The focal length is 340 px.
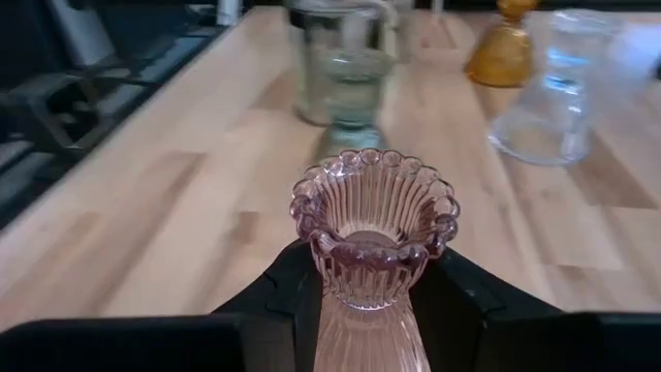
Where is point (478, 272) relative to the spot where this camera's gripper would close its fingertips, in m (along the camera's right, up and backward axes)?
(0.022, -0.001, 0.035)

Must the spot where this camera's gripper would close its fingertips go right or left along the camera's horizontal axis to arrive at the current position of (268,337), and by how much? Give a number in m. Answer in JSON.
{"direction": "left", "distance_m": 0.019}

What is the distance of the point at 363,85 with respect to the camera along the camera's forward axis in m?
0.154

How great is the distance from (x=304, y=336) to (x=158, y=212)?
0.640 ft

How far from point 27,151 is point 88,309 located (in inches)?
6.04

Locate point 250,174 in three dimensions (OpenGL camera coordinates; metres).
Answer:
(-0.064, 0.010, -0.253)

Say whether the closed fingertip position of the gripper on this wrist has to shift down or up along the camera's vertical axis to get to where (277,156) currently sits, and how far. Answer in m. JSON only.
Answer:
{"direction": "up", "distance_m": 0.043}

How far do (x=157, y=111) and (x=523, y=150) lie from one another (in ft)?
1.100

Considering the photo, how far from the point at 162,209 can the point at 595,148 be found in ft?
1.091

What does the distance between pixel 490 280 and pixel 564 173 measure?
0.726 feet

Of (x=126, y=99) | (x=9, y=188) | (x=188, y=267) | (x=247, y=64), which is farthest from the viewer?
(x=247, y=64)

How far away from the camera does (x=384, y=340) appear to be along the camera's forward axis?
0.147 m

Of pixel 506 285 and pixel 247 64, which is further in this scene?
pixel 247 64

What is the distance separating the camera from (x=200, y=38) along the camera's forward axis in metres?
0.494

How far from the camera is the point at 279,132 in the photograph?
29.3 cm

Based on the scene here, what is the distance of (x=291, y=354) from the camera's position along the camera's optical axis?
57mm

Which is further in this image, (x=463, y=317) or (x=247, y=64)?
(x=247, y=64)

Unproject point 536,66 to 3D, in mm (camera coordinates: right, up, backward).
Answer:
(235, 140, -384)

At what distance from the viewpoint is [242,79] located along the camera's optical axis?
38.1 centimetres

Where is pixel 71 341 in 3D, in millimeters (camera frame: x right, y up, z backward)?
(-27, -16, -34)

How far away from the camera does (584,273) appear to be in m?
0.180

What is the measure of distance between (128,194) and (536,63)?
44.5cm

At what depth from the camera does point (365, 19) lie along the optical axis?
0.787 ft

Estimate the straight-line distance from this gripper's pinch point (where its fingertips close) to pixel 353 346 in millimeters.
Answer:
63

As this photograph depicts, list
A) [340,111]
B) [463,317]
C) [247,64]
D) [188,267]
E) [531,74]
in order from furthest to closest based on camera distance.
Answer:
[247,64] > [531,74] > [188,267] > [340,111] > [463,317]

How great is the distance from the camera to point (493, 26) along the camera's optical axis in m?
0.348

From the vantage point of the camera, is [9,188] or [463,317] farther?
[9,188]
